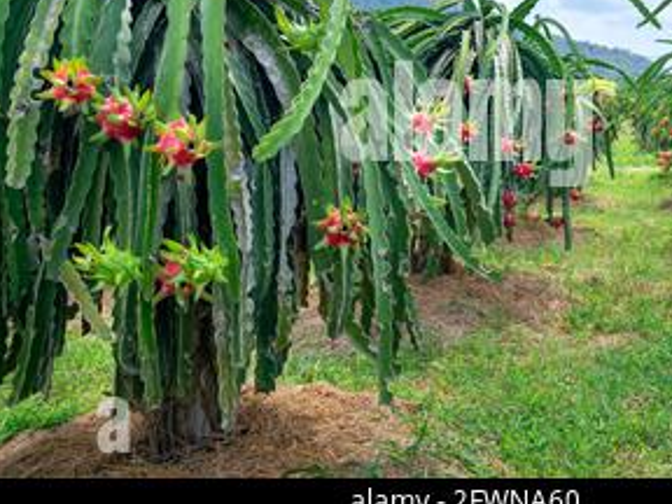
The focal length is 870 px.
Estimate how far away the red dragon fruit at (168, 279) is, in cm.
195.3
